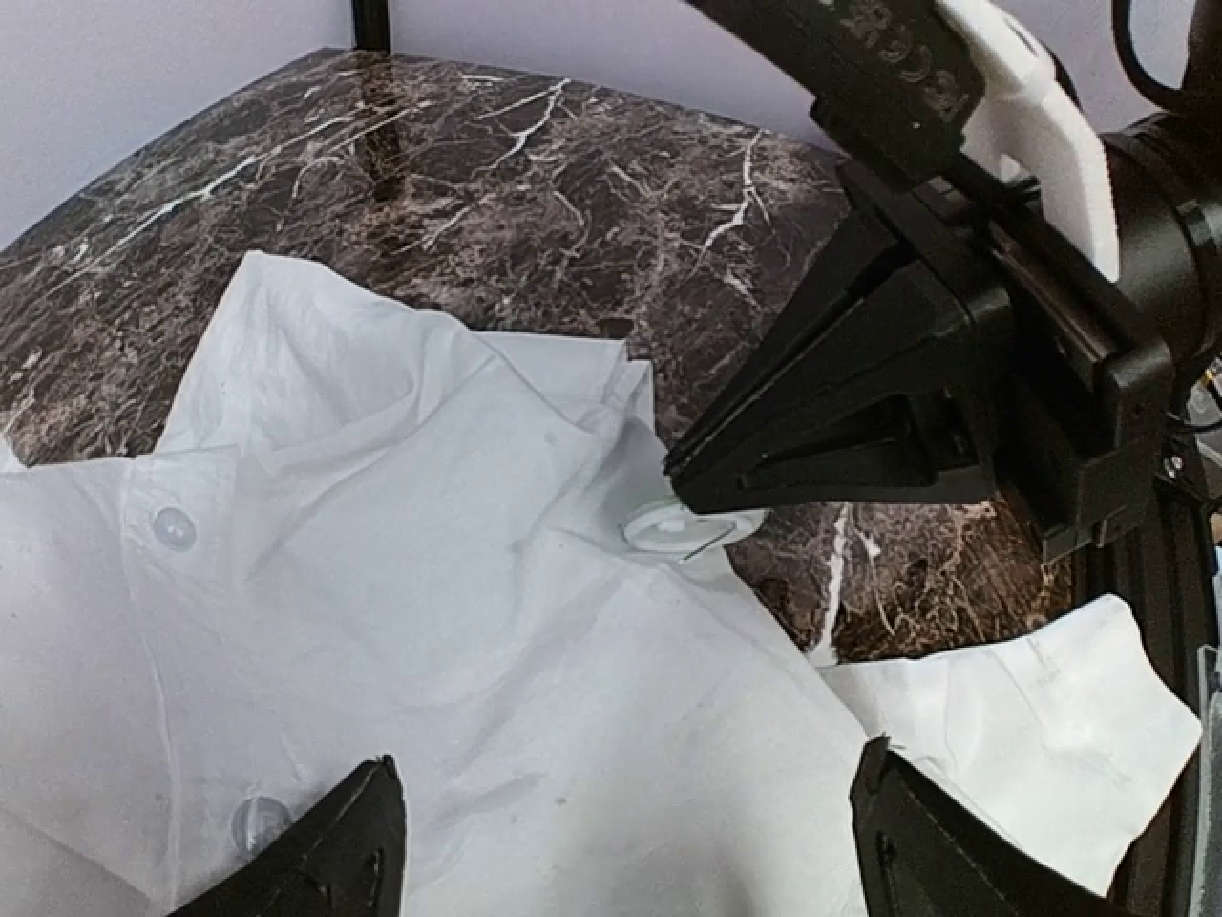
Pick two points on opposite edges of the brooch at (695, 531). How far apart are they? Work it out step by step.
Physical span ≈ 3.5 cm
Edge pixels: (625, 523), (745, 538)
Apparent span = √((745 − 625)² + (538 − 523)²) = 121 px
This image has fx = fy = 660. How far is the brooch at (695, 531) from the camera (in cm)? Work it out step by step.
Distance from the camera = focal length × physical span / apparent span = 660 × 3.5 / 121 = 19.1 cm
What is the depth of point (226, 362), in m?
0.219
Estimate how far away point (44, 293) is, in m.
0.306
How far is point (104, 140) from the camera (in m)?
0.386
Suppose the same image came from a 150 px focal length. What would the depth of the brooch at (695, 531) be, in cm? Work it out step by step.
Distance from the camera = focal length × physical span / apparent span = 150 × 3.5 / 121 = 4.3 cm
